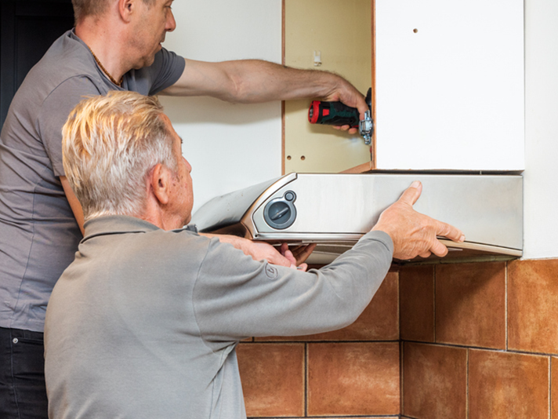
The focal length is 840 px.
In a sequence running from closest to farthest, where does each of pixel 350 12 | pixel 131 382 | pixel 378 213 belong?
1. pixel 131 382
2. pixel 378 213
3. pixel 350 12

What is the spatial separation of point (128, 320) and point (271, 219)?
425 millimetres

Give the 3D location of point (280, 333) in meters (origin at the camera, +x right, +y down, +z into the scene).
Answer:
(0.00, 0.16, 1.11)

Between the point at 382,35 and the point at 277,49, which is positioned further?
the point at 277,49

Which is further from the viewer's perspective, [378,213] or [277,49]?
[277,49]

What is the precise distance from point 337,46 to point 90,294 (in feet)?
3.50

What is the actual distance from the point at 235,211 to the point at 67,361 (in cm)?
51

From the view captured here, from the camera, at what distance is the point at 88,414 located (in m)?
1.06

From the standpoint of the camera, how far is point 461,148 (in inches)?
59.5

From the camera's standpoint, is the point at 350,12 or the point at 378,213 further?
the point at 350,12

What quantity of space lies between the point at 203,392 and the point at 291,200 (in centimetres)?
44

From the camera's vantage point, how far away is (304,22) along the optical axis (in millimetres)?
1995

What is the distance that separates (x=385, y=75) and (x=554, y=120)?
0.97ft

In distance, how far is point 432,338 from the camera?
6.20ft

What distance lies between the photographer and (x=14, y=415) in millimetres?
1452

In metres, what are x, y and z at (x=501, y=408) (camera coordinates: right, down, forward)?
(0.42, 0.37, 1.61)

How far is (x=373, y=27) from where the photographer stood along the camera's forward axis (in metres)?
1.48

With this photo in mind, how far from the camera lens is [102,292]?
1.06m

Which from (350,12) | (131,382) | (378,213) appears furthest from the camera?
(350,12)

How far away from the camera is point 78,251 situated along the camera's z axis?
1.14 meters

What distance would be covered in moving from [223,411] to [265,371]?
901 millimetres

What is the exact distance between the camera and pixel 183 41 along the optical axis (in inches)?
78.8

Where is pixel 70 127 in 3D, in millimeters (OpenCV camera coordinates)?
(-285, -112, 1134)
